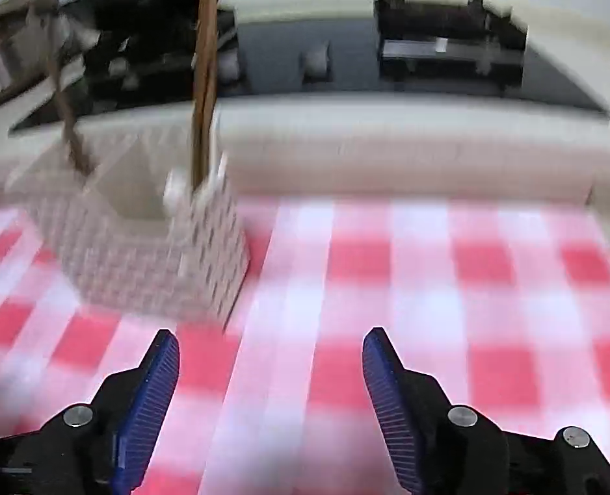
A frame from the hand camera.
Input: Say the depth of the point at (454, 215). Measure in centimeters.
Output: 38.1 cm.
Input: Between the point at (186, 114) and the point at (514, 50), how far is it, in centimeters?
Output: 43.6 cm.
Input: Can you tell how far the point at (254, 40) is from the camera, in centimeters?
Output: 59.0 cm.
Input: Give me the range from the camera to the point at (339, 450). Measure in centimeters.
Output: 22.9 cm.
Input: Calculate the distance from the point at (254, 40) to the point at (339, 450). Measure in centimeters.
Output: 59.7 cm.
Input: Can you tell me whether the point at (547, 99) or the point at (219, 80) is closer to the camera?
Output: The point at (547, 99).
